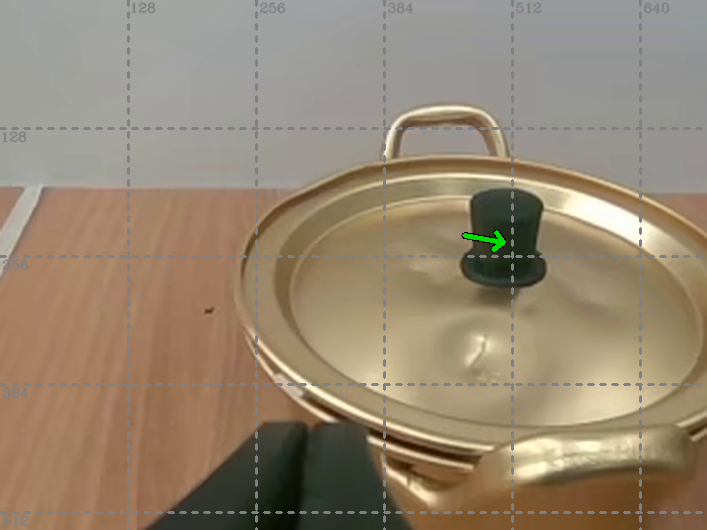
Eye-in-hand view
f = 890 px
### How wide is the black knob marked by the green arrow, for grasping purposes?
2.0cm.

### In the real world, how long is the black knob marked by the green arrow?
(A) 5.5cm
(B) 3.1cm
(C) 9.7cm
B

